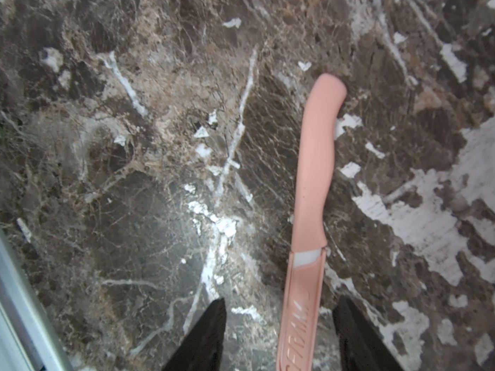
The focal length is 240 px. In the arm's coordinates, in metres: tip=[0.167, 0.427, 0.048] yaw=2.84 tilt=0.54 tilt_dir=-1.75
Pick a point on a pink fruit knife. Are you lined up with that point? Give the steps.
Pink fruit knife: at (304, 271)
Going straight down, the gripper lands at: (284, 285)
Offset right in the picture ≈ 0.010 m
Offset up in the picture ≈ 0.007 m
Picture right, in the arm's axes = (cos(yaw), sin(yaw)) = (cos(2.84), sin(2.84)) = (-0.955, 0.297)
Picture up, in the arm's axes = (-sin(yaw), cos(yaw)) = (-0.297, -0.955)
Move = offset right × picture right + offset up × picture up = 0.010 × (-0.955, 0.297) + 0.007 × (-0.297, -0.955) = (-0.012, -0.004) m
New position = tip + move = (0.167, 0.427) + (-0.012, -0.004) = (0.155, 0.423) m
Length of the move = √((-0.012)² + (-0.004)²) = 0.013 m
Lined up (within 0.02 m)? 0.013 < 0.02, so yes
